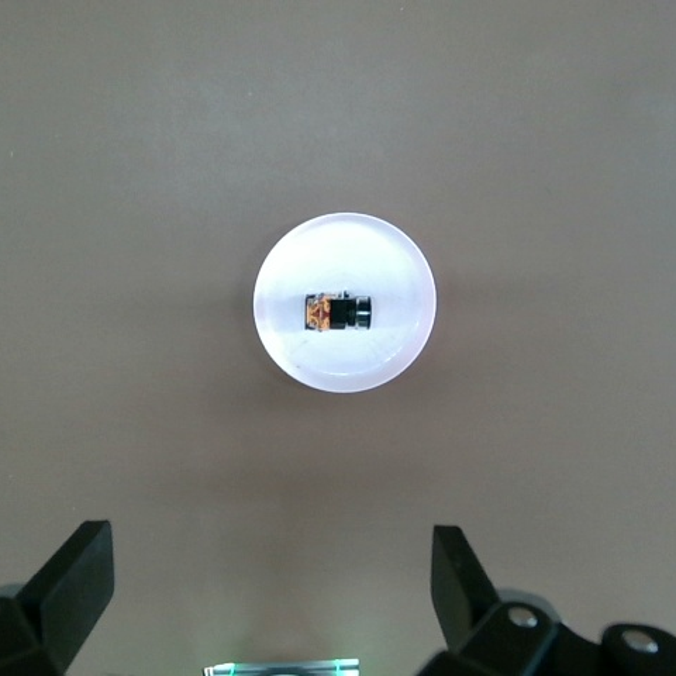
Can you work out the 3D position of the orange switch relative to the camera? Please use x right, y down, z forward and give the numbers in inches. (1.0, -1.1, 21.4)
